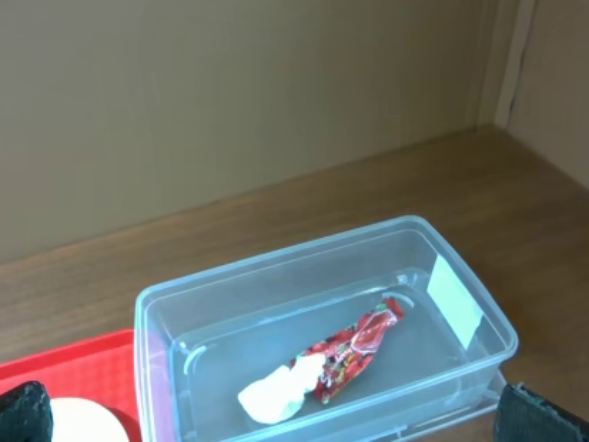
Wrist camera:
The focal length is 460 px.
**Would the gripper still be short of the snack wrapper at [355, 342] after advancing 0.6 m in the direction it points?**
no

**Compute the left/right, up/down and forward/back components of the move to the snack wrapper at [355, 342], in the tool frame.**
right by 8.5 cm; down by 23.2 cm; forward by 32.2 cm

